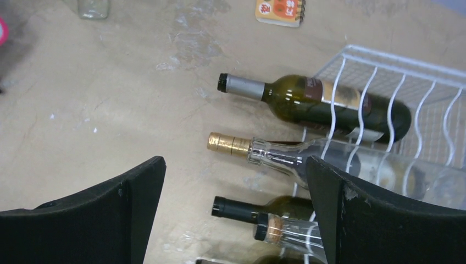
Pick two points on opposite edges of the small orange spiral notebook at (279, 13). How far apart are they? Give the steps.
Physical size: about 8.7 cm
Edge pixels: (255, 13), (303, 13)
Size in pixels = 303 - 255 = 48 px
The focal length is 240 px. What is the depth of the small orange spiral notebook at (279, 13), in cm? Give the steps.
Depth = focal length * physical size / size in pixels = 240 * 8.7 / 48 = 43.5 cm
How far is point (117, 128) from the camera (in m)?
0.39
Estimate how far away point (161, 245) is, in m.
0.38
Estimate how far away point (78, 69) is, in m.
0.39
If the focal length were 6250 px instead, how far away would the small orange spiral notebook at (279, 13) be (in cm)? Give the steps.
Depth = focal length * physical size / size in pixels = 6250 * 8.7 / 48 = 1132.8 cm
